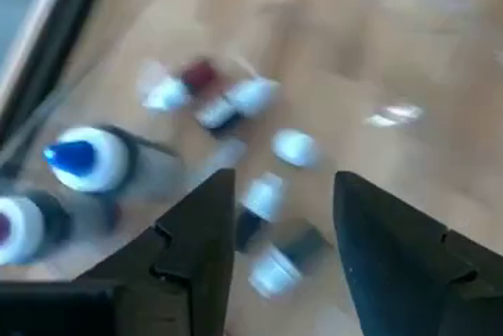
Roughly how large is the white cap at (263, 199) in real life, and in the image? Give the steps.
Real size ≈ 2.6 cm
Edge pixels: (256, 214), (275, 175)
Size in the image = sqrt((275 - 256)^2 + (214 - 175)^2) = 43 px
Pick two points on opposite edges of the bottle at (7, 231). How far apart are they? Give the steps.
Real size ≈ 2.8 cm
Edge pixels: (3, 195), (12, 263)
Size in the image = sqrt((12 - 3)^2 + (263 - 195)^2) = 69 px
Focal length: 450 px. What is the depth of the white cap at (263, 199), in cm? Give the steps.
Distance from the camera = focal length * real size / size in the image = 450 * 2.6 / 43 = 27.2 cm
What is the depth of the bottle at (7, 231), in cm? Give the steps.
Distance from the camera = focal length * real size / size in the image = 450 * 2.8 / 69 = 18.3 cm
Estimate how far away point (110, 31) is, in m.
0.30
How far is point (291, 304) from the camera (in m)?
0.26
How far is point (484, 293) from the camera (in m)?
0.06
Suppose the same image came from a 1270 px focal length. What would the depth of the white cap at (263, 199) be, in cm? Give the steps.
Distance from the camera = focal length * real size / size in the image = 1270 * 2.6 / 43 = 76.8 cm
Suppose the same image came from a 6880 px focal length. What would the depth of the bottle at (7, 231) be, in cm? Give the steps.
Distance from the camera = focal length * real size / size in the image = 6880 * 2.8 / 69 = 279.2 cm
